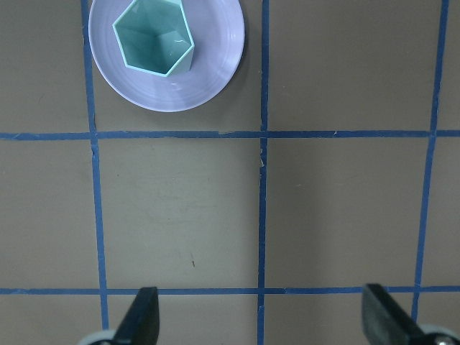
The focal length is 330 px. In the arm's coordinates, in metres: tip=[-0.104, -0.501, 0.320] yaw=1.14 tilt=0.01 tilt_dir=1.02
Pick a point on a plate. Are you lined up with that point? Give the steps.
Plate: pixel (216, 61)
Going straight down, the gripper lands at: (238, 187)
Offset right in the image ~ -0.028 m
Offset up in the image ~ 0.176 m
Image right, in the arm's axes = (cos(yaw), sin(yaw)) = (cos(1.14), sin(1.14)) = (0.418, 0.909)
Image up, in the arm's axes = (-sin(yaw), cos(yaw)) = (-0.909, 0.418)
Move = offset right * image right + offset up * image up = -0.028 * (0.418, 0.909) + 0.176 * (-0.909, 0.418) = (-0.172, 0.048) m
New position = tip + move = (-0.104, -0.501) + (-0.172, 0.048) = (-0.276, -0.453) m
Length of the move = sqrt((-0.172)**2 + 0.048**2) = 0.179 m
Lined up (within 0.02 m)? 0.179 >= 0.02, so no
